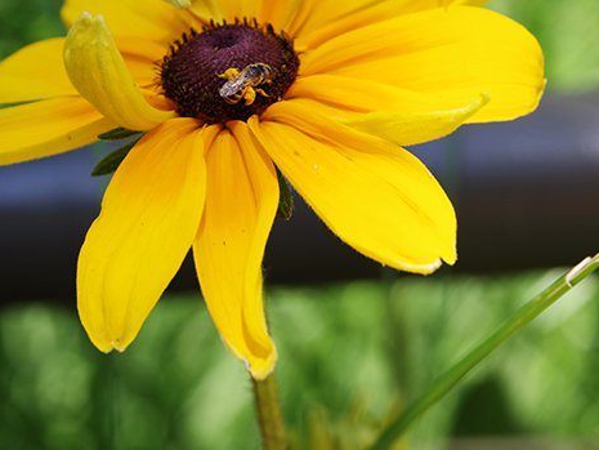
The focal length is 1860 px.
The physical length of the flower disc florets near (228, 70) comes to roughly 2 centimeters.
